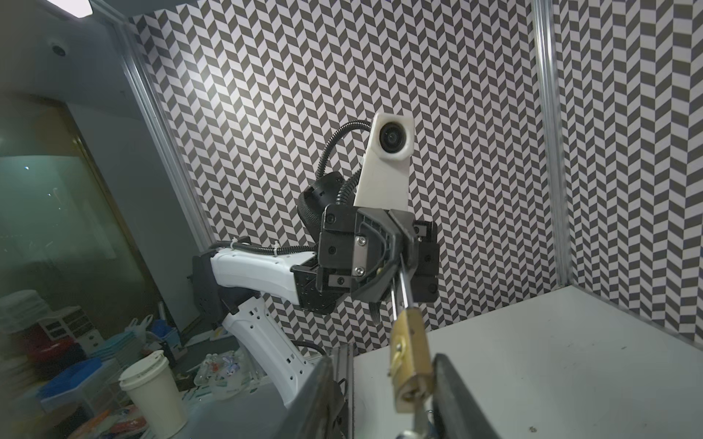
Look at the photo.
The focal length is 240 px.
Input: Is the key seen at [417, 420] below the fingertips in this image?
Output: Yes.
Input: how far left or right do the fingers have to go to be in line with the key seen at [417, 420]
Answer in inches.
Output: Something like 0.4 in to the right.
